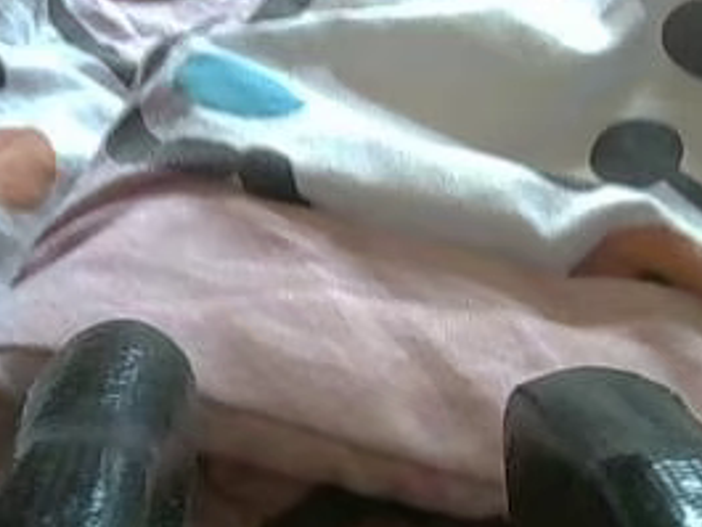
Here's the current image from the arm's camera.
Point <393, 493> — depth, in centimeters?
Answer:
18.2 cm
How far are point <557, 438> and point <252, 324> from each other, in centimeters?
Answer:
10.1 cm
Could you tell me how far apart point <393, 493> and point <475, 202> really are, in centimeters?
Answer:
5.5 cm
